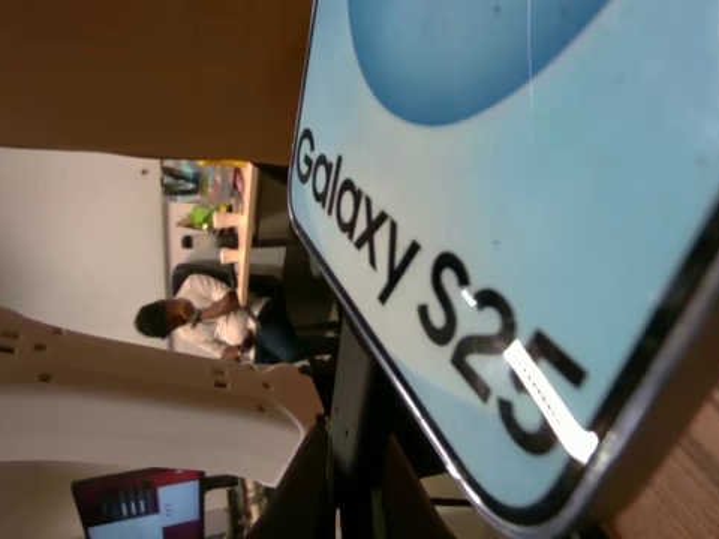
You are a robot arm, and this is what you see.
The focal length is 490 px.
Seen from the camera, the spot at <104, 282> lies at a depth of 8ft.
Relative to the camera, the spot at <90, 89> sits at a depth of 2ft.
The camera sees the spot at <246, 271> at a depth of 8ft.
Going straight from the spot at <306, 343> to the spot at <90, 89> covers 7ft.
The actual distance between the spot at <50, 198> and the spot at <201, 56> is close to 7ft.
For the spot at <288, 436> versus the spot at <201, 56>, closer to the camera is the spot at <288, 436>.
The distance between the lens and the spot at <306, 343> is 8ft.
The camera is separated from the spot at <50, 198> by 8ft.
